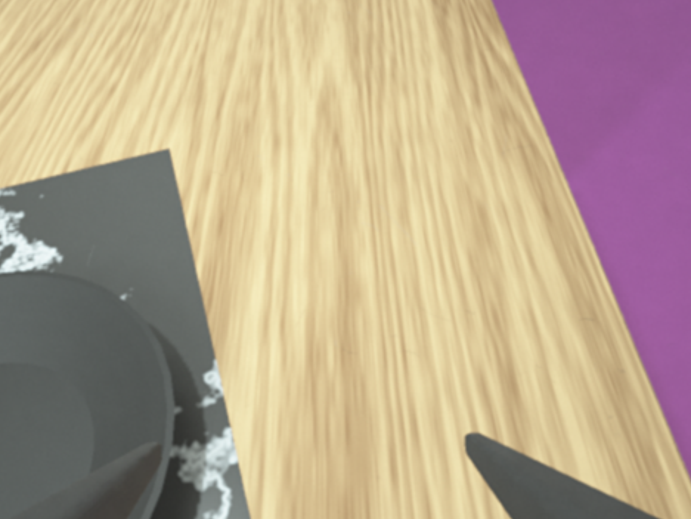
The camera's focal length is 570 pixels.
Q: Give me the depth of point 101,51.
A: 453 millimetres.
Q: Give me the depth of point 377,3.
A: 488 millimetres.
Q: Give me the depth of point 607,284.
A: 294 millimetres.
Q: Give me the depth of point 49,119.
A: 397 millimetres.
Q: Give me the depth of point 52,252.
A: 315 millimetres.
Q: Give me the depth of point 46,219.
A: 332 millimetres.
